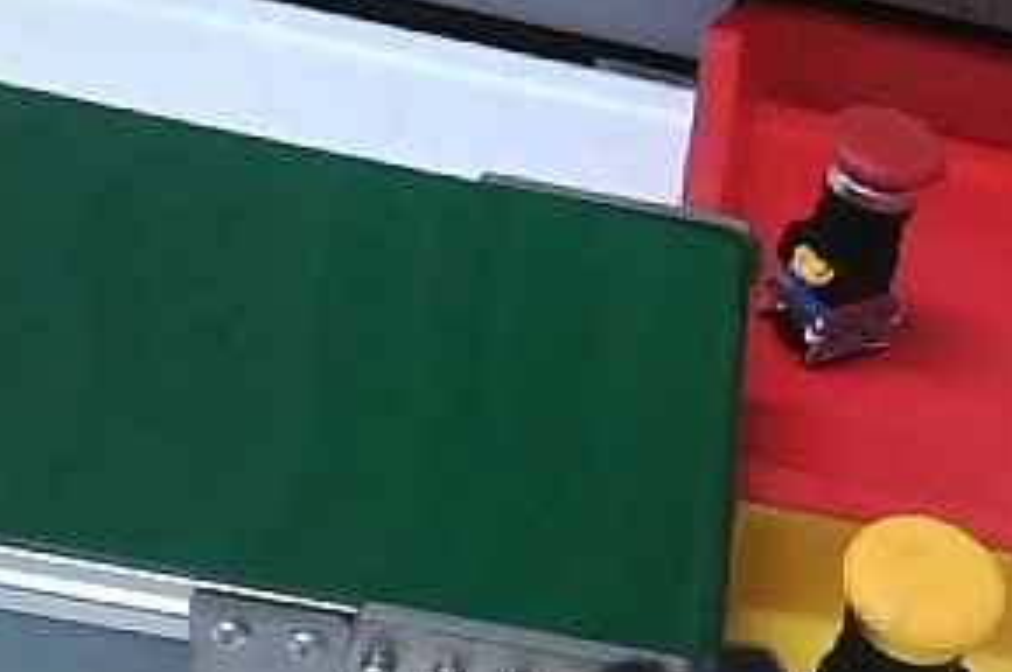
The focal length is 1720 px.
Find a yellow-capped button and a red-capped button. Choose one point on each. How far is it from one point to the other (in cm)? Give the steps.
Yellow-capped button: pixel (922, 586), depth: about 38.2 cm
Red-capped button: pixel (891, 152), depth: about 50.3 cm
Difference across the image: about 10.8 cm
Depth difference = 50.3 - 38.2 = 12.1 cm
Total distance = sqrt(difference across the image^2 + depth difference^2) = sqrt(10.8^2 + 12.1^2) = 16.2 cm
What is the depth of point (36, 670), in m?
0.410
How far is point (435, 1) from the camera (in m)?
0.642
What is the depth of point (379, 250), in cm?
43.8
